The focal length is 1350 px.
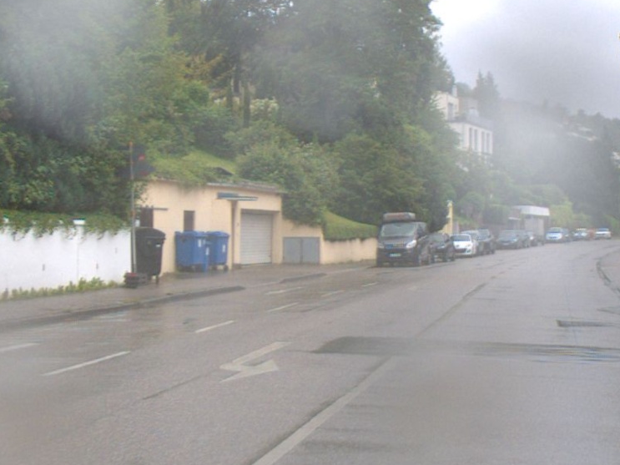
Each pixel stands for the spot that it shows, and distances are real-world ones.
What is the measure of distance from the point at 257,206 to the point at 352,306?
2870cm

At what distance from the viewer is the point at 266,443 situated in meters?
9.44

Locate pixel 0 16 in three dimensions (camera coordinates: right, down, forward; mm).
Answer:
(-8046, -5352, 34997)

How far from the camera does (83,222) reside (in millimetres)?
31958

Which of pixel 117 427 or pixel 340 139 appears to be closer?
pixel 117 427

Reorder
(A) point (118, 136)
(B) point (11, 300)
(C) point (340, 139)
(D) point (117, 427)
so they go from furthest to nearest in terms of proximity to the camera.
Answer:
(C) point (340, 139) → (A) point (118, 136) → (B) point (11, 300) → (D) point (117, 427)

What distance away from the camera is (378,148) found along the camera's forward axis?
72733mm

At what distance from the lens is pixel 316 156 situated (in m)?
64.1

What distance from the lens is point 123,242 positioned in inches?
1371

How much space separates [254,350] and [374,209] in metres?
56.0

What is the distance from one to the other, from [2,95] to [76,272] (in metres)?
5.41

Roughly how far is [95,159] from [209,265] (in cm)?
1486

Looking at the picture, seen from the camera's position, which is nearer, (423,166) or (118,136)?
(118,136)

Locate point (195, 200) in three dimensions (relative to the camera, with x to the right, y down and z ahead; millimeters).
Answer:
(-4051, -1083, 47790)

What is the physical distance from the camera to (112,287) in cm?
3367

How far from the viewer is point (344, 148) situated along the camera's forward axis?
242 feet

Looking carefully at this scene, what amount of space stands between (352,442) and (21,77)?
20.8 metres

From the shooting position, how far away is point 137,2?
48.0 metres

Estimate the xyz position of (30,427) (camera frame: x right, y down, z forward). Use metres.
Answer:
(-2.11, 1.40, 10.17)

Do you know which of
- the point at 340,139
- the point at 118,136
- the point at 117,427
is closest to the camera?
the point at 117,427

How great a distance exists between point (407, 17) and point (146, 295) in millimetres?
50015

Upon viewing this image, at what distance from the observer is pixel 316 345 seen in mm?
17064
